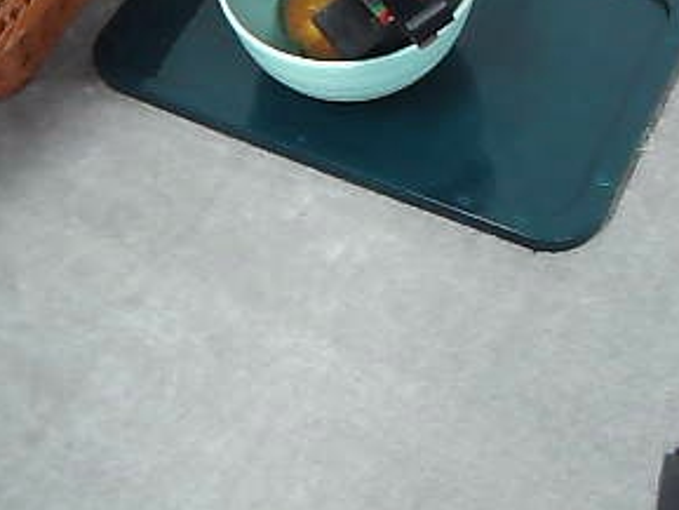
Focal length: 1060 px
Query: Where in the image do you see the counter, and how far from the camera (in cm)?
Result: 205,377, 44.0 cm
